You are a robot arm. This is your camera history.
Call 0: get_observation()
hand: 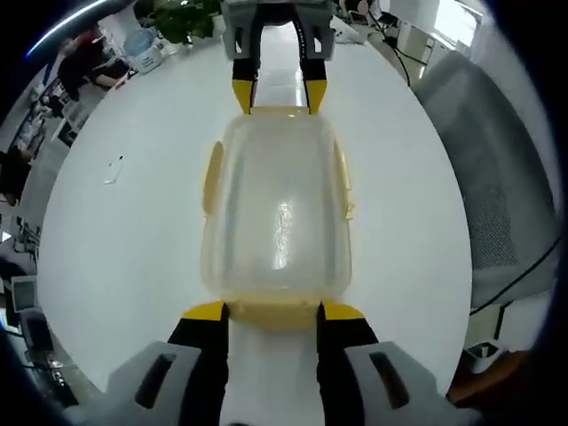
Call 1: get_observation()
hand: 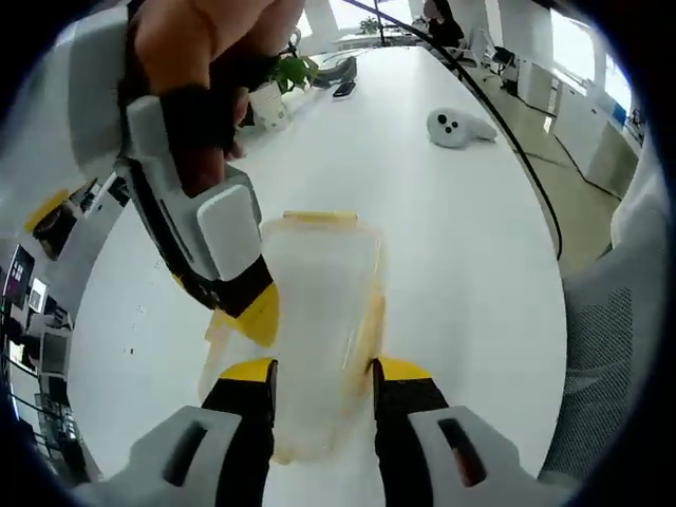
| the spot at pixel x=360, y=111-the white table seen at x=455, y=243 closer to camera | the white table seen at x=455, y=243 |
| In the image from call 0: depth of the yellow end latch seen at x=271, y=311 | 109mm |
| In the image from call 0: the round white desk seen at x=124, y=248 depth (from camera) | 193mm |
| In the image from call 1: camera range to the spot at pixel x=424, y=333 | 176mm |
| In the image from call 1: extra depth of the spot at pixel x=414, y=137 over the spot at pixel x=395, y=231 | 82mm |
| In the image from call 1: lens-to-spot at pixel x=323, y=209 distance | 275mm |
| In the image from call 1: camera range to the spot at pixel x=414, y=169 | 277mm |
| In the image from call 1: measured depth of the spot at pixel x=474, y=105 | 356mm |
